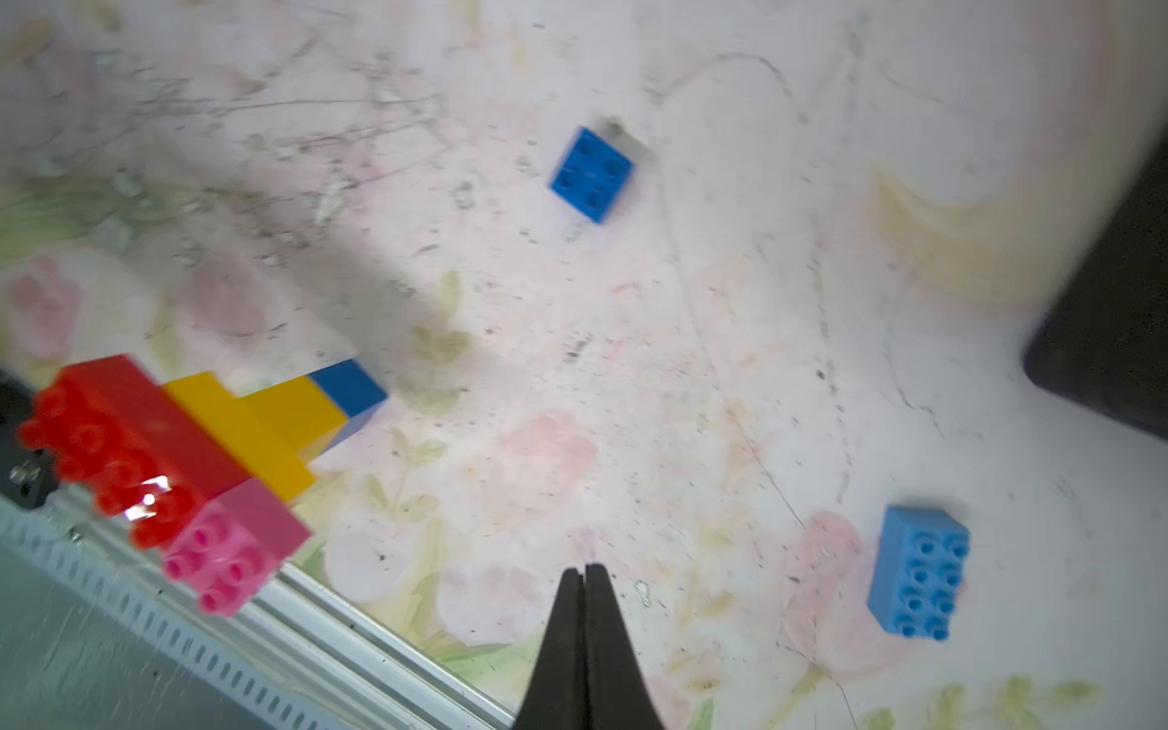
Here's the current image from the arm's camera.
Prompt: Identify whichever of the blue square brick at (926, 538) and the pink square brick at (245, 533) lies farther from the camera. Format: JSON
Response: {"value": "blue square brick"}

Prompt: How long is the blue square brick at (926, 538) at its longest point? Measure in m. Round it. Format: JSON
Response: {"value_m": 0.07}

